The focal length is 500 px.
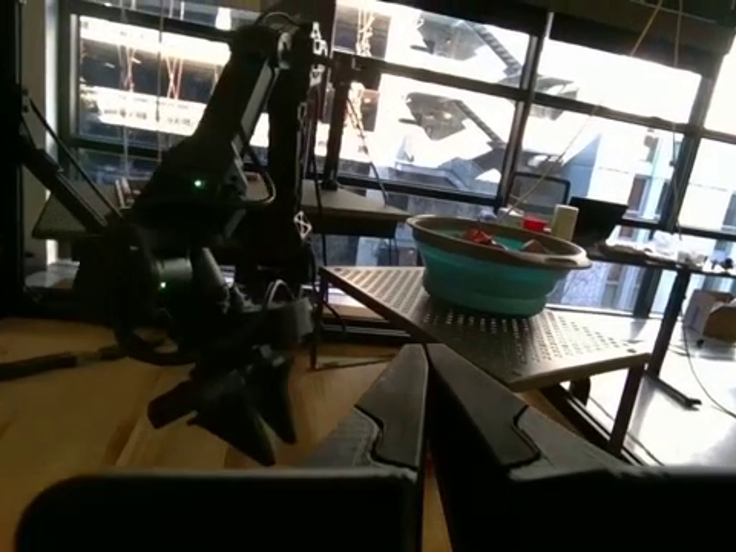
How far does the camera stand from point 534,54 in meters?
3.455

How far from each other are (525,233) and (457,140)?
3.017 meters

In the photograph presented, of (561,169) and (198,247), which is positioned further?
(561,169)

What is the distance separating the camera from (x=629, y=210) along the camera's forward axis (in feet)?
12.281

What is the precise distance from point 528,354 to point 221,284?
10.84 inches

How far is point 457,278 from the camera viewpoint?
1.658 ft

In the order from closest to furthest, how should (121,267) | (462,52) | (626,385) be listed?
1. (121,267)
2. (626,385)
3. (462,52)

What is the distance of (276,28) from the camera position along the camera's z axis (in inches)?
20.26

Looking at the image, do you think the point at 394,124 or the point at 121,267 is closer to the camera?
the point at 121,267

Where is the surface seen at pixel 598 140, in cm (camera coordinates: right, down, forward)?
(170.2, -100.1, 359.8)

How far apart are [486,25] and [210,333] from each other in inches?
141.06

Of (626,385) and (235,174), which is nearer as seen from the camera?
(235,174)

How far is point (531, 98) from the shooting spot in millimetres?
3489

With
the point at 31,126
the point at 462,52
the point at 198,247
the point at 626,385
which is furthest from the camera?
the point at 462,52

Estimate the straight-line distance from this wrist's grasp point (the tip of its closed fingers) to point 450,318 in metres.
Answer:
0.402

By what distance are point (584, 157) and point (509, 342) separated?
3.604 m

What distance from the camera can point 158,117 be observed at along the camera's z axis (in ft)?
10.811

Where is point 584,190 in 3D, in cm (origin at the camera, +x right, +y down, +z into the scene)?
(162.6, -63.8, 366.5)

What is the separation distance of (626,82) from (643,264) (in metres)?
1.767

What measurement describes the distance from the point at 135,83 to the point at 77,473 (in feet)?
11.167

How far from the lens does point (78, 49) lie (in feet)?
10.379

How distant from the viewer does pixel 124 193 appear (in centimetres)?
115.0

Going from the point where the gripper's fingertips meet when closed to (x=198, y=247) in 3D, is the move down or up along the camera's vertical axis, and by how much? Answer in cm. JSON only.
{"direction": "up", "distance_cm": 4.2}

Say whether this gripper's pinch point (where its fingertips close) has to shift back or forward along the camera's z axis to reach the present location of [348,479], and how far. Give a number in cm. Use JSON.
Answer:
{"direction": "back", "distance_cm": 7.3}

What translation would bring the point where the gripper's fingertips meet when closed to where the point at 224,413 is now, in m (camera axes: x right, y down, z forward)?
(-0.130, 0.093, 0.297)

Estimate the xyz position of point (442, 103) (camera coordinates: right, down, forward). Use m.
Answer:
(0.515, -1.192, 3.419)

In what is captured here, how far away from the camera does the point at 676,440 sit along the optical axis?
234.4 cm
